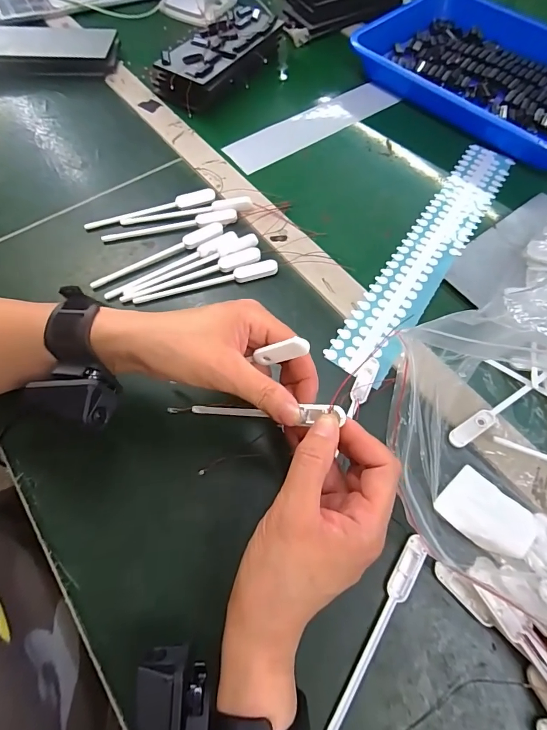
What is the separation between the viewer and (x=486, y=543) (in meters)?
0.286

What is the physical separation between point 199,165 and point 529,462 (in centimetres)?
46.3

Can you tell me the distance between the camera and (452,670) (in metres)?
0.276

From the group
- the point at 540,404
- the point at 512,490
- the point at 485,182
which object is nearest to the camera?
the point at 512,490

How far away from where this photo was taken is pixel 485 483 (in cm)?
31.1

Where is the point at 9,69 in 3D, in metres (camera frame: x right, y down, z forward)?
(-0.370, -0.419, 0.509)

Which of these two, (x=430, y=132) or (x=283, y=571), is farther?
(x=430, y=132)

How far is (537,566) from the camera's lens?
0.280 m

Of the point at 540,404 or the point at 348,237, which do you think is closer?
the point at 540,404

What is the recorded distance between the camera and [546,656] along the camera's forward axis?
0.268m

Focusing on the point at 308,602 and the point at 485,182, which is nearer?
the point at 308,602

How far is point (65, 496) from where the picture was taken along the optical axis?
12.54 inches

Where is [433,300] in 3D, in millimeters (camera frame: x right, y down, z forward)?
(163, -69, 386)

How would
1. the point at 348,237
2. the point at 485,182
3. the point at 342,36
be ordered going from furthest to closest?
1. the point at 342,36
2. the point at 485,182
3. the point at 348,237

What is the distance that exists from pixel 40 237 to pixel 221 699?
427 mm

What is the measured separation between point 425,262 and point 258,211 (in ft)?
0.632

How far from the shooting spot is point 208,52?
18.54 inches

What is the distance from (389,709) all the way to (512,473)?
7.12 inches

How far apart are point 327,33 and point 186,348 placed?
2.143ft

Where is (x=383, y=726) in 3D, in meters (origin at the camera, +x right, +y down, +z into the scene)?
(0.068, 0.217, 0.268)

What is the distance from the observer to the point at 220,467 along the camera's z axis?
326 millimetres

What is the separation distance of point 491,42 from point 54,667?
35.61 inches

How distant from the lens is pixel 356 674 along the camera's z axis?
0.895ft
